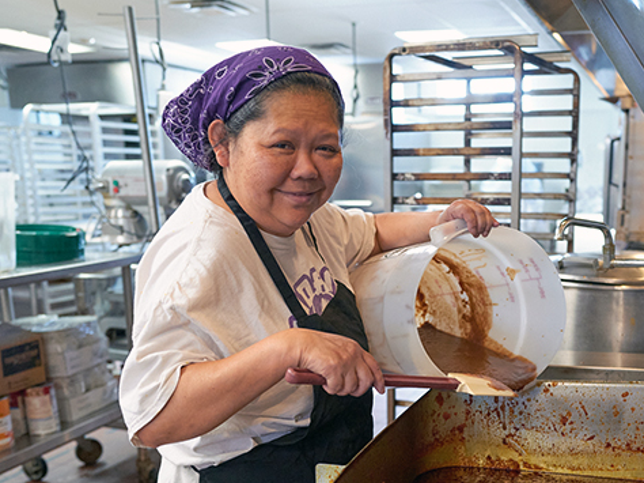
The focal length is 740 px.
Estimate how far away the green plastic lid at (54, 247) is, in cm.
313.6
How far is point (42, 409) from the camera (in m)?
3.07
